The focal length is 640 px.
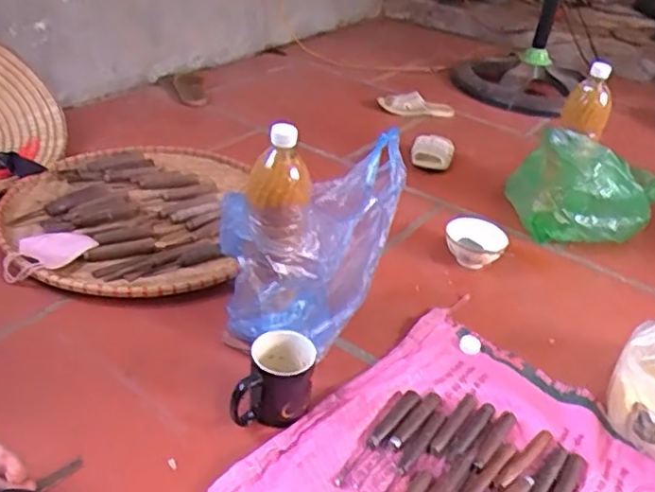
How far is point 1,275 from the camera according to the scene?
3.056ft

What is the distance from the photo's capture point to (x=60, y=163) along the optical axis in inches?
47.97

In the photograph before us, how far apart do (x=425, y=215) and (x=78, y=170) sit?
0.688m

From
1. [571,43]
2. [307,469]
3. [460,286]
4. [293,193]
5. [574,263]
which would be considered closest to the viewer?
[307,469]

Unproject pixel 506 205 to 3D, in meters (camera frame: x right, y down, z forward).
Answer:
(0.407, -0.092, 1.461)

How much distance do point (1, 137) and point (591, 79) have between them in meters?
1.158

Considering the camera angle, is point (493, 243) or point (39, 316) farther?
point (493, 243)

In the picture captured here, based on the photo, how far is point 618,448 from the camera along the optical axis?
0.843 metres

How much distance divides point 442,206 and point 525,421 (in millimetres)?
596

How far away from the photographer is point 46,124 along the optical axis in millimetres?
1246

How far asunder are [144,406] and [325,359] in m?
0.258

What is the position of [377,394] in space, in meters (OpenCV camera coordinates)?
(0.067, 0.199, 0.859)

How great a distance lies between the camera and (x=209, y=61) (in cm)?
197.2

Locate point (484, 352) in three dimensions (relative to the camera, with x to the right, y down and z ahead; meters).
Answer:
(0.236, 0.160, 0.964)

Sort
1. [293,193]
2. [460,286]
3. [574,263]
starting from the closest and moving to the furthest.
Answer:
[293,193], [460,286], [574,263]

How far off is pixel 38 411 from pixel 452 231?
0.734 metres

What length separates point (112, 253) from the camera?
1019 mm

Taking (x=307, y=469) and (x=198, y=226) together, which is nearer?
(x=307, y=469)

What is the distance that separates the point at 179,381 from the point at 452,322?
43.8 cm

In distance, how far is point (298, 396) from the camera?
79.1cm

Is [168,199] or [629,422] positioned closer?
[629,422]

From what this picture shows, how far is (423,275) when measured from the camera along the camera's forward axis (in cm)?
111.5

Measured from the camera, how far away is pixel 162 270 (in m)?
1.015
